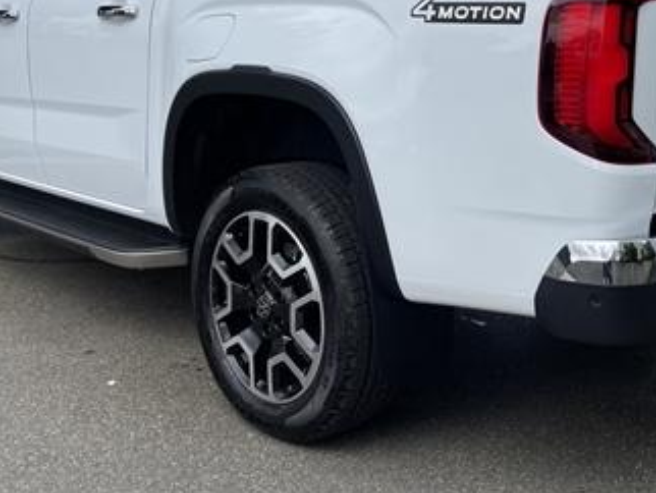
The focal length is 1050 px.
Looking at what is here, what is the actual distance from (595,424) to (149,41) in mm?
2054

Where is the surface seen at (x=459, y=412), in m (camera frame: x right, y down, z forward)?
(0.46, 0.58, 3.67)

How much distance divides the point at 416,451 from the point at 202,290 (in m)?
0.90

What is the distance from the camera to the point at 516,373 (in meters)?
4.03

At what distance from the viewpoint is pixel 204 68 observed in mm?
3460

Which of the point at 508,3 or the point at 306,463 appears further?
the point at 306,463

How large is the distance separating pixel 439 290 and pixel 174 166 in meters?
1.28

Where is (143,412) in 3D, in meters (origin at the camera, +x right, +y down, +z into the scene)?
(-0.62, 0.56, 3.72)

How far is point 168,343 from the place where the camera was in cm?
439

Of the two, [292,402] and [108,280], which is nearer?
[292,402]

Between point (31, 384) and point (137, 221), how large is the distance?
2.32ft

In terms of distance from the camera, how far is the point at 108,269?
552cm

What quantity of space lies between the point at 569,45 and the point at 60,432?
6.97ft

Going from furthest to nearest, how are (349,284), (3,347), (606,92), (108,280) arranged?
(108,280) → (3,347) → (349,284) → (606,92)

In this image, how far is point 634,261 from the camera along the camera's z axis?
2.47 metres

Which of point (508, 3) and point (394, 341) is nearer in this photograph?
point (508, 3)

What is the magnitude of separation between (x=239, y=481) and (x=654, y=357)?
1.86 metres

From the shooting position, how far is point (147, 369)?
162 inches

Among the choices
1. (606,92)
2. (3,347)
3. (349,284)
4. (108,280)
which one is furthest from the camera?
(108,280)

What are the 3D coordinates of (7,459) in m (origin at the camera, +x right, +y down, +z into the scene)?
(-0.97, 0.64, 3.39)

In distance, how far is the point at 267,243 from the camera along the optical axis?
336 cm

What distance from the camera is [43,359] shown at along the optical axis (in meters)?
4.23

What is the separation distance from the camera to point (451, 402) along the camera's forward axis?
3.75 meters
